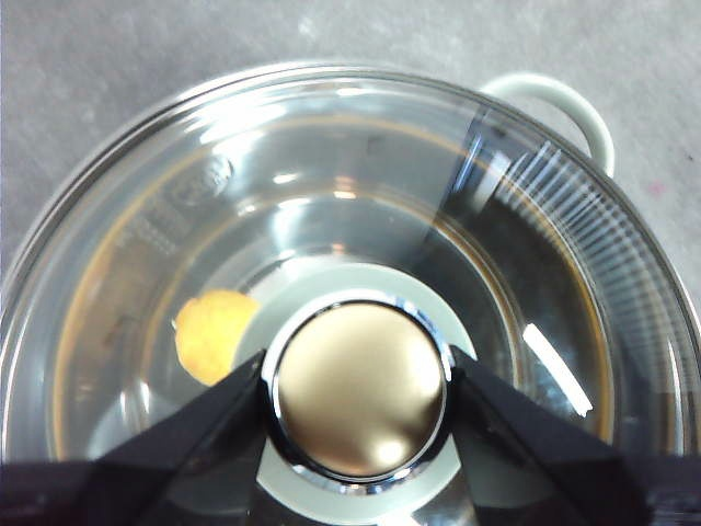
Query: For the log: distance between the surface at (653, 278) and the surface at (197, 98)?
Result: 0.168 meters
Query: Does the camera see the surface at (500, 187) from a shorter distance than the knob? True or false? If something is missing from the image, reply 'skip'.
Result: false
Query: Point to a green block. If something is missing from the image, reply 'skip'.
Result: skip
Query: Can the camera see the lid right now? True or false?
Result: true
